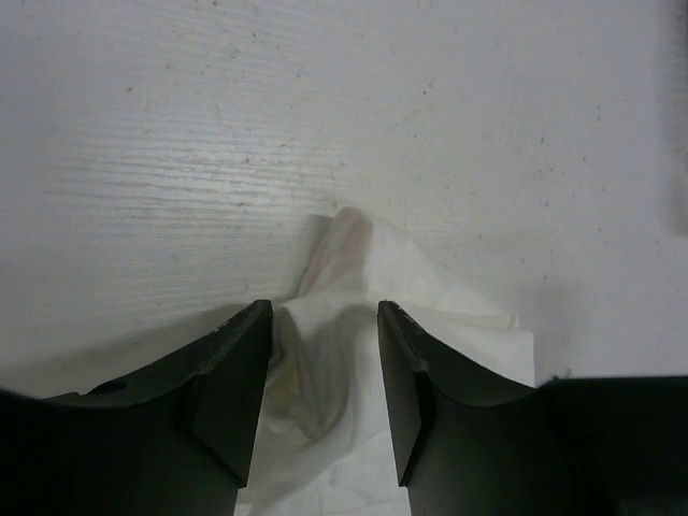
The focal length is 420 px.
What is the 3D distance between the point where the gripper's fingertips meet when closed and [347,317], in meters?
0.013

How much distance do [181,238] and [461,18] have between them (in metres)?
0.183

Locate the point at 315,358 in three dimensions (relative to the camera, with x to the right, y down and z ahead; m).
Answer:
(-0.007, 0.034, 0.152)

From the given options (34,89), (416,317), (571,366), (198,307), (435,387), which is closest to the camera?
(435,387)

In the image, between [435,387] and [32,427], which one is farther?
[435,387]

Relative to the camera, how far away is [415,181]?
0.668ft

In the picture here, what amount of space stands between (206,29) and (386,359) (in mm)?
129

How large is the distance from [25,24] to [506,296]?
0.807 feet

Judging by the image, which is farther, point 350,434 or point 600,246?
point 600,246

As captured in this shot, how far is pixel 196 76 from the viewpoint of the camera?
0.145m

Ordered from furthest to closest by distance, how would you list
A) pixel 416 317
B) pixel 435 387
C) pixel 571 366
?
pixel 571 366 > pixel 416 317 > pixel 435 387

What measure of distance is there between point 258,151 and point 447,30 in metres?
0.126

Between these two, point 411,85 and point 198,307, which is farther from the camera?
point 411,85

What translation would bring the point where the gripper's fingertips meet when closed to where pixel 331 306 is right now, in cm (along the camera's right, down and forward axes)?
(0.3, -0.1, 0.8)

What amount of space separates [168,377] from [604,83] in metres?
0.353

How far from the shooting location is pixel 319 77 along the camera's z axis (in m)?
0.172

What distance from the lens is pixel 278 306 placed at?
0.507 feet

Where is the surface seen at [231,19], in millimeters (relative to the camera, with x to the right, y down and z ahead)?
(-38, -89, 151)

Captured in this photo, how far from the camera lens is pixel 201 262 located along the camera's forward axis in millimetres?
149

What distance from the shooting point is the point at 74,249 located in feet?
0.420

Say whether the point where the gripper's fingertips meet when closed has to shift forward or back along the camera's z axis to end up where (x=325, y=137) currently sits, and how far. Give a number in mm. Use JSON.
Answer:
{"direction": "forward", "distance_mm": 25}

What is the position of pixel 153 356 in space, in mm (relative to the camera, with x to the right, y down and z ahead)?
(-62, 31, 142)

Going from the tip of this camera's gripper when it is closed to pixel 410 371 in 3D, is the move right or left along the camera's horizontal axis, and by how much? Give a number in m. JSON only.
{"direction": "right", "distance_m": 0.020}

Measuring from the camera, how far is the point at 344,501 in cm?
17.9

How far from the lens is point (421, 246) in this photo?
208 millimetres

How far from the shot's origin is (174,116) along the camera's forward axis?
5.60 inches

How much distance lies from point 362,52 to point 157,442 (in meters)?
0.176
